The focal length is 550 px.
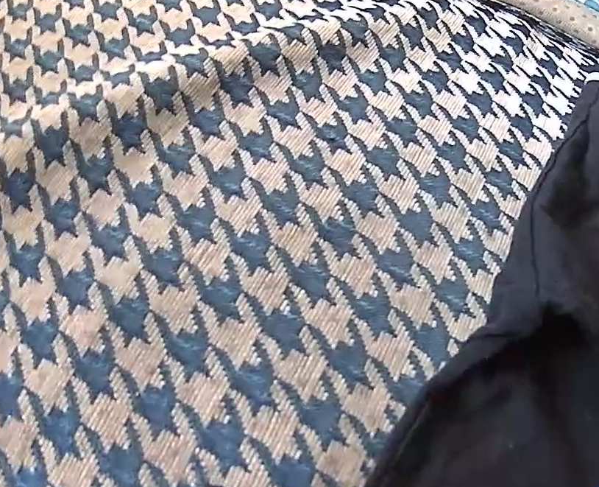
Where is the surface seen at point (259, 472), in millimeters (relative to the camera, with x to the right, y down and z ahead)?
(-14, 67, 154)

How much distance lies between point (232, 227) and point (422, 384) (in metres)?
0.088

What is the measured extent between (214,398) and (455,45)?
0.733 feet

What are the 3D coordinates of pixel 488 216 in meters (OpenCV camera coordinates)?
(0.078, -0.013, 0.221)

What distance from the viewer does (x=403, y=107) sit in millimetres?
247

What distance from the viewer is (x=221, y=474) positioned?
153mm

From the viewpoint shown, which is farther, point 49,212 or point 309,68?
point 309,68

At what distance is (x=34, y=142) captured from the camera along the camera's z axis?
20.2 cm

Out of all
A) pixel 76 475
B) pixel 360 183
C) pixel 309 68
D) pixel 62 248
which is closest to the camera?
pixel 76 475

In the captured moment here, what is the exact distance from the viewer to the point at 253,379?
17.1cm

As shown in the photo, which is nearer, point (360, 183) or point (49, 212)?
point (49, 212)

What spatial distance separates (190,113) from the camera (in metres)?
0.226

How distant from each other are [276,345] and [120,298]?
5.6 cm

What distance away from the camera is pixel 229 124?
0.228m

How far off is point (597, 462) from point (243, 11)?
26.4 centimetres

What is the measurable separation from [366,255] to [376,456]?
0.244ft

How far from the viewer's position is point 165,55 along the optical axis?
24.2 cm

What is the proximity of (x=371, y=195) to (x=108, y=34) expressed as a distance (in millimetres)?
157

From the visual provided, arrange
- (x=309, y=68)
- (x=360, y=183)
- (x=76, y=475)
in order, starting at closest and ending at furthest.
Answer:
1. (x=76, y=475)
2. (x=360, y=183)
3. (x=309, y=68)

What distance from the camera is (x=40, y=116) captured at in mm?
210

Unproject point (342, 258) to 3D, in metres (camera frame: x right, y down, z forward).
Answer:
(0.016, 0.006, 0.201)

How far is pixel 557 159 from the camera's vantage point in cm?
22.8
